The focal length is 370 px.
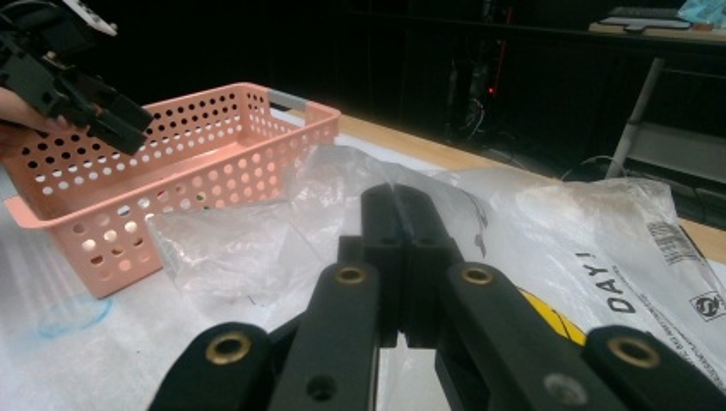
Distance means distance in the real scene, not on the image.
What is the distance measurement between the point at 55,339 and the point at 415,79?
1517 mm

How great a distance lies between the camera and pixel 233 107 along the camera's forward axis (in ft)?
1.895

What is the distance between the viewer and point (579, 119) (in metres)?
1.733

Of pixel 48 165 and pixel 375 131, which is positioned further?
pixel 375 131

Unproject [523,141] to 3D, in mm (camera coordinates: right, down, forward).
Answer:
(884, -353, 2044)

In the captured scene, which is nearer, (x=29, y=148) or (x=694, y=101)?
(x=29, y=148)

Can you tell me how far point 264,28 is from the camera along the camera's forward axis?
1.282 m

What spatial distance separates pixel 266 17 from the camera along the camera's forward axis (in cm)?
127.3

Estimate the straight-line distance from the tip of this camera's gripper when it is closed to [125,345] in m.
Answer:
0.251

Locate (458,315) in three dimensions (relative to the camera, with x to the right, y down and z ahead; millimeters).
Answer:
(17, 20, 67)

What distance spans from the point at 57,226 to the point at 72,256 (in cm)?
2.8

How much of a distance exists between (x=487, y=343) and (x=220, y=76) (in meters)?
1.329

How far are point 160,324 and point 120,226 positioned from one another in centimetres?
8.2

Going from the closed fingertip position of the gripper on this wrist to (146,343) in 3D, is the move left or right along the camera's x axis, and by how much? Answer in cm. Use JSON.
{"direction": "left", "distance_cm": 16.3}

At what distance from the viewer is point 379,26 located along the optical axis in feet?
4.485

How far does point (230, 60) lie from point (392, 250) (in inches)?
51.89

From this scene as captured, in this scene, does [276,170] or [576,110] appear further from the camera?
[576,110]

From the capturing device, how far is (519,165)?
5.999 feet

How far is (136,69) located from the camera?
1013mm

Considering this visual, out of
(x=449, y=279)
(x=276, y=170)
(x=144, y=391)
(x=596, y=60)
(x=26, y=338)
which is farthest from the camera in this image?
(x=596, y=60)

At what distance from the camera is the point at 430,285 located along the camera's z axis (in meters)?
0.080

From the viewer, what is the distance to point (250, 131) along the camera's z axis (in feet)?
1.811

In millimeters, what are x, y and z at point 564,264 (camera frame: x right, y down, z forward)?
(159, 47, 293)

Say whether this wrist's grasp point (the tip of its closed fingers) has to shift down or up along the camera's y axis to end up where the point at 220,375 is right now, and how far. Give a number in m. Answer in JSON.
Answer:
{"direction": "down", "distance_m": 0.017}

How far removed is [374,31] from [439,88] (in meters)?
0.387

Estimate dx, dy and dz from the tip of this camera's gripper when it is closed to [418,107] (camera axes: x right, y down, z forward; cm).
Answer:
(24.2, -44.5, 154.7)

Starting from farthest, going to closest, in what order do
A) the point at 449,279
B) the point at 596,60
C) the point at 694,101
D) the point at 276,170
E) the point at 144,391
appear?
the point at 596,60 → the point at 694,101 → the point at 276,170 → the point at 144,391 → the point at 449,279
